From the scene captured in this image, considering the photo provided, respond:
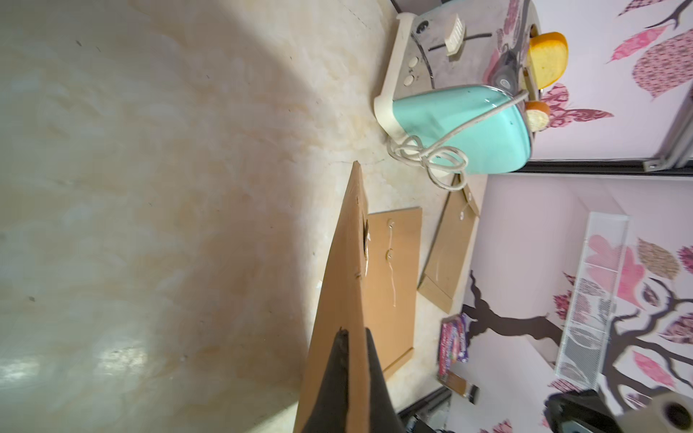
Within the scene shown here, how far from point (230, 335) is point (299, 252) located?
0.367 ft

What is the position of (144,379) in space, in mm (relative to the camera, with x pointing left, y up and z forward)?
(179, -140, 212)

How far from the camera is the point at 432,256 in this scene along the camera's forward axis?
24.12 inches

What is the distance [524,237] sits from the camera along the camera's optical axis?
81.5 centimetres

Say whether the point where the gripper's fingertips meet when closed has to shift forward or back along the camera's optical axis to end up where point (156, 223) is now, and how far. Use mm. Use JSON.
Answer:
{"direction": "forward", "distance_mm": 109}

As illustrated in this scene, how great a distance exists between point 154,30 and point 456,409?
3.699ft

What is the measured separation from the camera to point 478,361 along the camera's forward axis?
0.819 meters

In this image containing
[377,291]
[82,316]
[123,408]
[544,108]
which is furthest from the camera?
[377,291]

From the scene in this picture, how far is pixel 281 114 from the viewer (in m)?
0.272

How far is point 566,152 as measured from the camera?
73.7 centimetres

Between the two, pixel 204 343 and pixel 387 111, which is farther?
pixel 387 111

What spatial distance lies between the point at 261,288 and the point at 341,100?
25.0 cm

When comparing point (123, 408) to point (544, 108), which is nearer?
point (123, 408)

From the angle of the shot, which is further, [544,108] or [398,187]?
[398,187]

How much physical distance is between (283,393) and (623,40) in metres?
0.750

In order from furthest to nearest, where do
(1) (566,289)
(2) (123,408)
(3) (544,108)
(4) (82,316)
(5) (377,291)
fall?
(1) (566,289) > (5) (377,291) > (3) (544,108) > (2) (123,408) > (4) (82,316)

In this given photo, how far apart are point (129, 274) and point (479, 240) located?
38.25 inches

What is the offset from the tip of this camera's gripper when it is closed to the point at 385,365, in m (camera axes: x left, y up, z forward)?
(-0.076, -0.256, 0.408)

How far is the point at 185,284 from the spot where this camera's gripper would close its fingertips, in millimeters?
201

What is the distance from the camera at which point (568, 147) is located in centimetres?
71.5

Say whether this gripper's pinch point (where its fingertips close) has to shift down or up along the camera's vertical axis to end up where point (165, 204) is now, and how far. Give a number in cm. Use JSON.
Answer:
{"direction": "up", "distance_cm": 5.3}

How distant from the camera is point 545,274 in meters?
0.758

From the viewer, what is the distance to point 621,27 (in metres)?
0.392

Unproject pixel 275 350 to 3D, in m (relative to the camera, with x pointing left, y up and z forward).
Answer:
(0.093, -0.168, 0.307)

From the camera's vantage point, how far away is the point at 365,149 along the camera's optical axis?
38.4 cm

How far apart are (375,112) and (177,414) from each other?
1.348 feet

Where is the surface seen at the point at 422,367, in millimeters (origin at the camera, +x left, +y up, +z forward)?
(-197, -400, 650)
